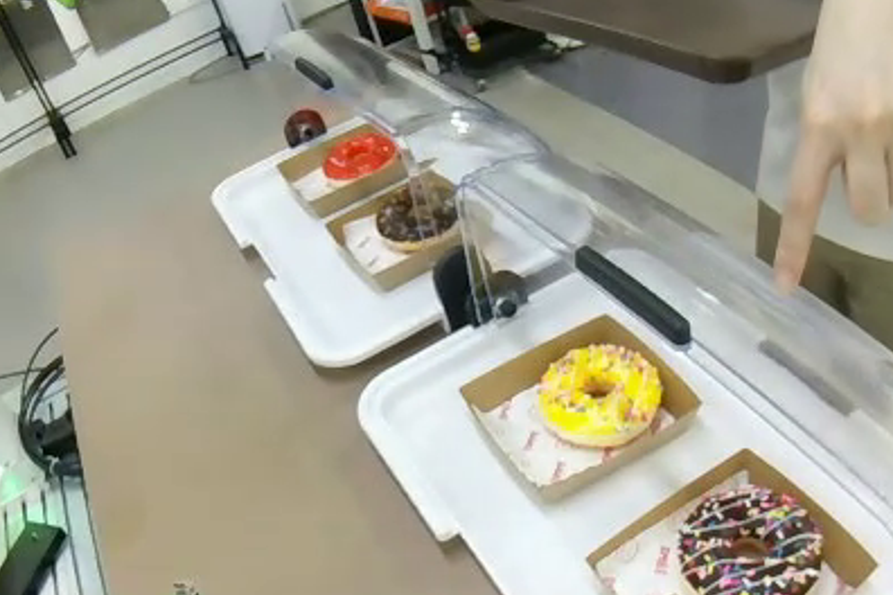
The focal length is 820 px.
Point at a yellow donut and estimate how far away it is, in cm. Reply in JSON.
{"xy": [603, 388], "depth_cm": 61.8}
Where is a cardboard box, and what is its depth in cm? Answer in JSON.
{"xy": [497, 400], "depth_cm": 65.6}
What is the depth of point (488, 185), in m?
0.57
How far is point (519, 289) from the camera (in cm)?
68.1
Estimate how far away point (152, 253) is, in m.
1.01
